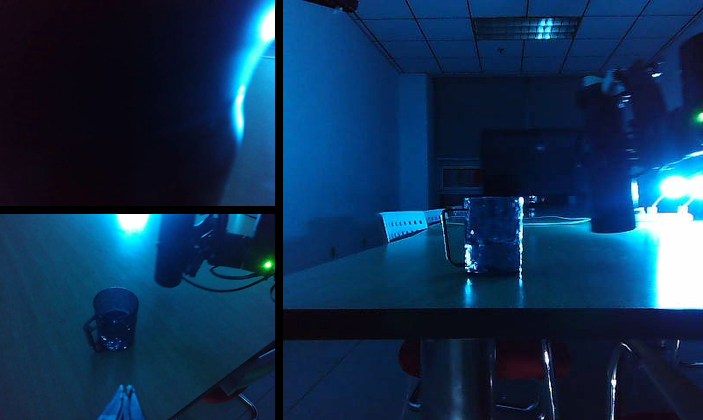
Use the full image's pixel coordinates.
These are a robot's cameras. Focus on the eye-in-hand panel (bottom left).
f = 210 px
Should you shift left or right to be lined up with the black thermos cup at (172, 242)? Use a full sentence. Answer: Relative to the gripper, the black thermos cup at (172, 242) is on the right.
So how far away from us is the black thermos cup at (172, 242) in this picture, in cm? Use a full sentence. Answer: The image puts the black thermos cup at (172, 242) at a depth of 36.5cm.
